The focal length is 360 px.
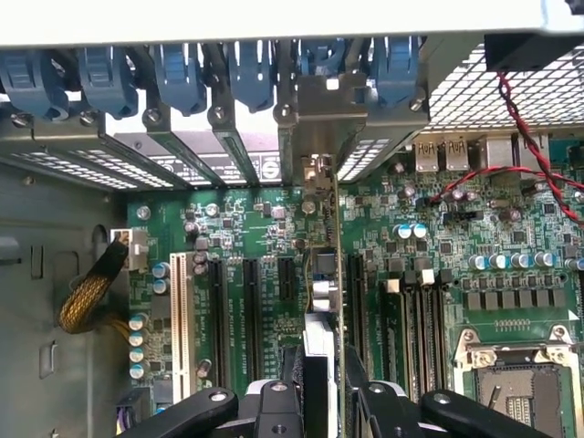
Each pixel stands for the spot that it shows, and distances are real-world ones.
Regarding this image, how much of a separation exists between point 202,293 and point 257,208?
6.1 cm

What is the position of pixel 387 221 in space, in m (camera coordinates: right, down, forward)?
(0.059, -0.001, 0.221)

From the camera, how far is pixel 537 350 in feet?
0.70

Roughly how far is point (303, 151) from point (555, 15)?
8.7cm

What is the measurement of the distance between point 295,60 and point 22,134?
3.42 inches

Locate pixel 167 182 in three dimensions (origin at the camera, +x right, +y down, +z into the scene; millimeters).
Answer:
(-68, -22, 197)

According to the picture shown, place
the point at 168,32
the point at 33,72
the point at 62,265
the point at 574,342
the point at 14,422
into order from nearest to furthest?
the point at 168,32, the point at 33,72, the point at 14,422, the point at 62,265, the point at 574,342

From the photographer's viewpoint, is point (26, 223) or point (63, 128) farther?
point (26, 223)

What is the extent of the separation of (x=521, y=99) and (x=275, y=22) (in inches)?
4.93

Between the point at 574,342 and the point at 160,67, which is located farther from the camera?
the point at 574,342

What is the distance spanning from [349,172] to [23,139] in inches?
5.31

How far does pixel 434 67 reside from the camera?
0.370ft

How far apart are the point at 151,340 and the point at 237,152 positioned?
136 mm

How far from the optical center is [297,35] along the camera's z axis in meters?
0.07

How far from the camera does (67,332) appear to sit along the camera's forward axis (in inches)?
6.13

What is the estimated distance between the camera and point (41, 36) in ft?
0.23

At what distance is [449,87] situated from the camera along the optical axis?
0.444ft

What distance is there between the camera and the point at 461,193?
21.3cm

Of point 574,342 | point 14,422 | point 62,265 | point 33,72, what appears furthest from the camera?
point 574,342

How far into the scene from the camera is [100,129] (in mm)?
111

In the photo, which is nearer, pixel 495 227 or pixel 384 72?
pixel 384 72

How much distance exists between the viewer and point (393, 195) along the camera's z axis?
0.727 feet

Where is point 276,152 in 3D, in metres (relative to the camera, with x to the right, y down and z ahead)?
(-0.006, -0.029, 0.147)
